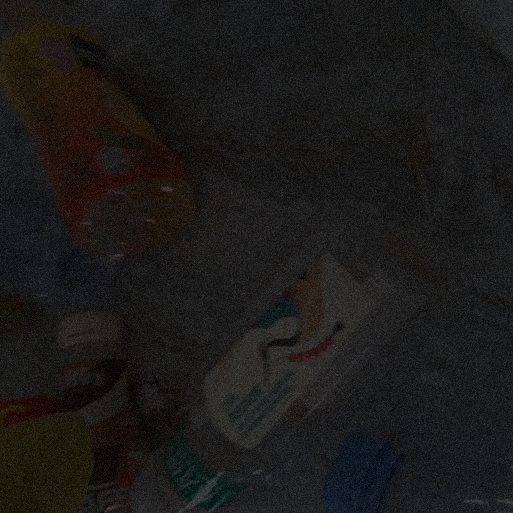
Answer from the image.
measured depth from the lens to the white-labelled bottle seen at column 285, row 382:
15.5 cm.
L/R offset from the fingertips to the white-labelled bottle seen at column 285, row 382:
1.0 cm to the left.
